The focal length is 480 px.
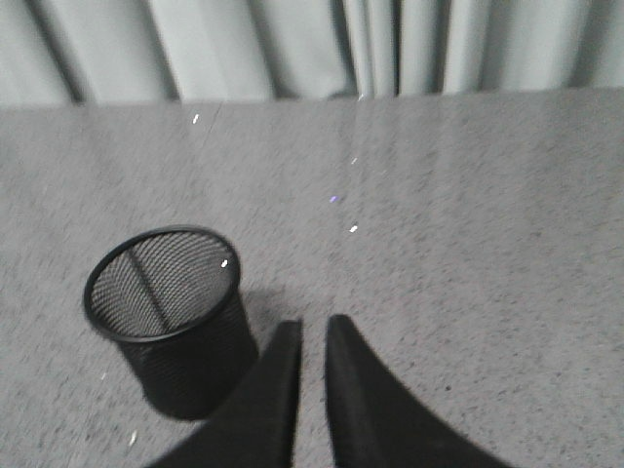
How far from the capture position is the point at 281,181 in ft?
1.647

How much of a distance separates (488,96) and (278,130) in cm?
27.1

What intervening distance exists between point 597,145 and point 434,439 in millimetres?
540

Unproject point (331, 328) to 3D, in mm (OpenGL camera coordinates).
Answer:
(4, -23, -106)

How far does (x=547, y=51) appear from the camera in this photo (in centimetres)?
61.2

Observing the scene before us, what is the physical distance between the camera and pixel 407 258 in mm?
407

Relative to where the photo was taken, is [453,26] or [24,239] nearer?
[24,239]

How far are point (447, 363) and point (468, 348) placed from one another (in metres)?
0.020

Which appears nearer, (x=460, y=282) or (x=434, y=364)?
(x=434, y=364)

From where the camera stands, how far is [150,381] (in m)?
0.282

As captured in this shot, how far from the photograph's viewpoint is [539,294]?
0.369 meters

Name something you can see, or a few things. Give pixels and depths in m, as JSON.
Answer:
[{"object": "bucket", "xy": [168, 311], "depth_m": 0.348}]

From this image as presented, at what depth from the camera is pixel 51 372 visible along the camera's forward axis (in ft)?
1.129

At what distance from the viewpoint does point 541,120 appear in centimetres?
55.6

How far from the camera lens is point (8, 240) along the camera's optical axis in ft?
1.498

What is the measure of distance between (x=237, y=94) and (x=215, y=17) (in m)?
0.100

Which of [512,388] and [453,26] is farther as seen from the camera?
[453,26]

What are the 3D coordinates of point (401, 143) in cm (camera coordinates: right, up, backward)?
(9.7, 9.0, -54.0)
